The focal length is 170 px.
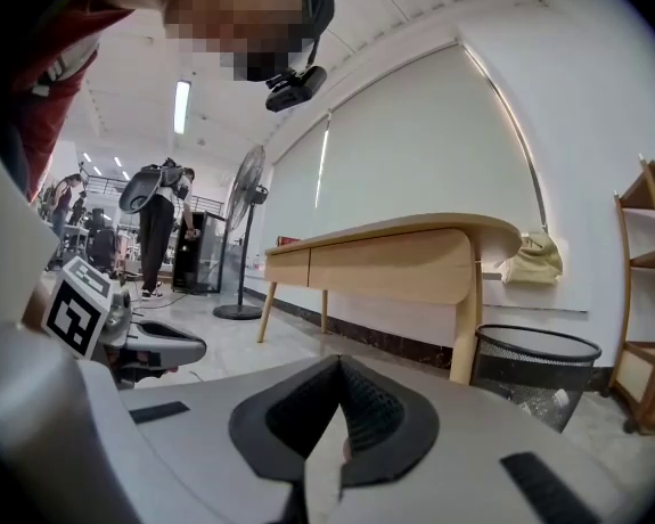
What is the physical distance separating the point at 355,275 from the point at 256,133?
3790 mm

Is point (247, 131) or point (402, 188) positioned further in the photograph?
point (247, 131)

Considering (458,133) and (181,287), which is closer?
(458,133)

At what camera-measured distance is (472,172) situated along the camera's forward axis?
72.9 centimetres

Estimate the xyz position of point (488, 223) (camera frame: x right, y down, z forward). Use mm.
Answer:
(238, -61, 194)

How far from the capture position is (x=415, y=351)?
669mm

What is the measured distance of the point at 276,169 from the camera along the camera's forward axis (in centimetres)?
315.0

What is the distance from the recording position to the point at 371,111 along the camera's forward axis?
139.6 cm

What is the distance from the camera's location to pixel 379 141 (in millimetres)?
1276

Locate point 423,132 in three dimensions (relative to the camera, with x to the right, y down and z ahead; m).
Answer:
(0.672, -0.949, 0.976)

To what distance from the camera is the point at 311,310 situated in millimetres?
1332

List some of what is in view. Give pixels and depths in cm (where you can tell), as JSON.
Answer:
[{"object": "black mesh waste bin", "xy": [531, 373]}, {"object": "table", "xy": [383, 261], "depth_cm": 31.8}]

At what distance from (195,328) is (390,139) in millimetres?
1914

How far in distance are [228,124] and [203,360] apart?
3775 mm

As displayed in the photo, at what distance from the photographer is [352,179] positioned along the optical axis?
146.2 cm

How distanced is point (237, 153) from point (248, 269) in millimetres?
2712

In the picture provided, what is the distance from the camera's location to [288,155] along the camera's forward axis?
9.144 feet

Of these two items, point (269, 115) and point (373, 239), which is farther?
point (269, 115)
